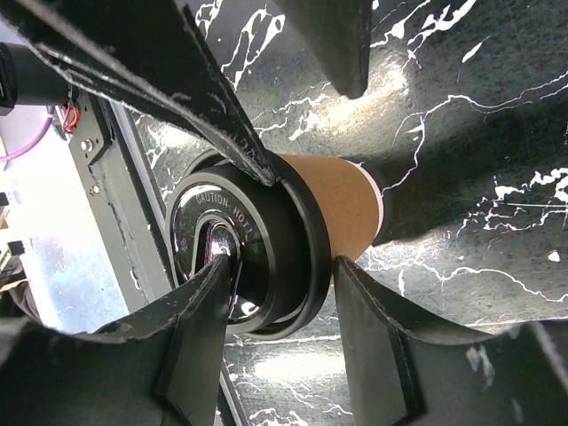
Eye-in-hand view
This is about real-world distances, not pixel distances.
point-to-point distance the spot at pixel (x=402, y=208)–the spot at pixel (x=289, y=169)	9.3 cm
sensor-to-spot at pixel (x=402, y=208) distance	19.9 cm
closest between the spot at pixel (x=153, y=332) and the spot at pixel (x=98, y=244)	The spot at pixel (x=153, y=332)
